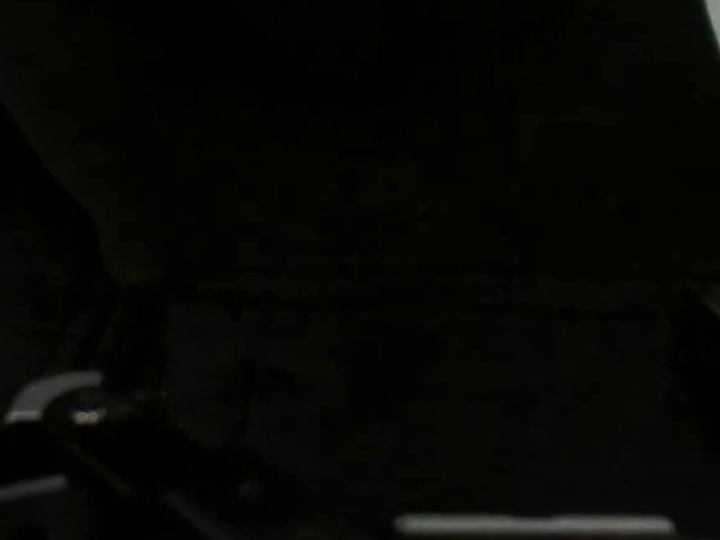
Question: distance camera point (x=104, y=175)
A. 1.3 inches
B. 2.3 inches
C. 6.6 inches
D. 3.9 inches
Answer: C

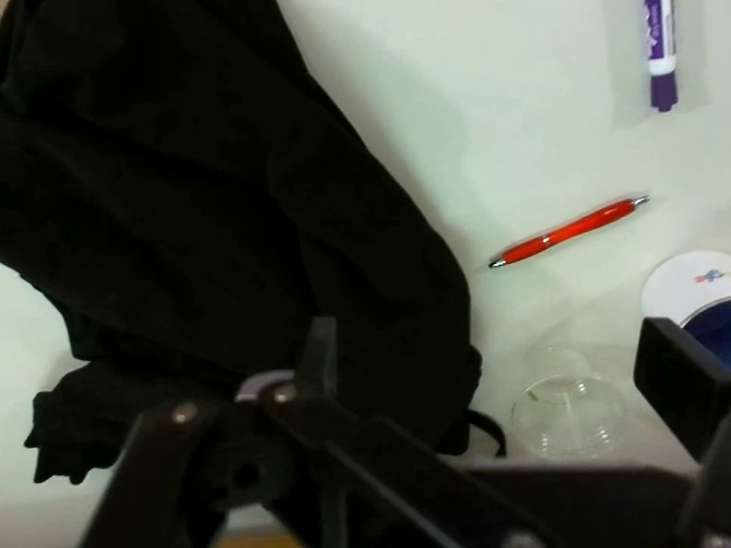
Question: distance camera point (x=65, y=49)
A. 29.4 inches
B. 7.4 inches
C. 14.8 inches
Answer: C

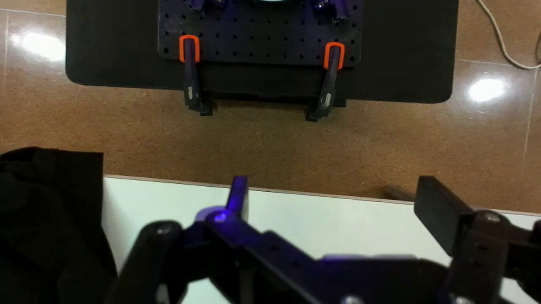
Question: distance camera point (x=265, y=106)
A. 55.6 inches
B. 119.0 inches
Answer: A

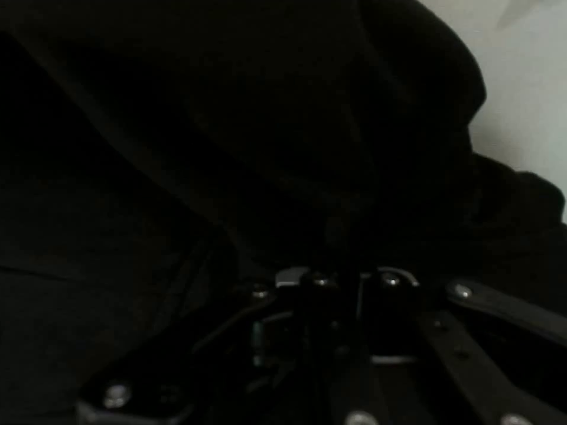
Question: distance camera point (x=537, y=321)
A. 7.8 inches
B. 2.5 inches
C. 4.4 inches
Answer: C

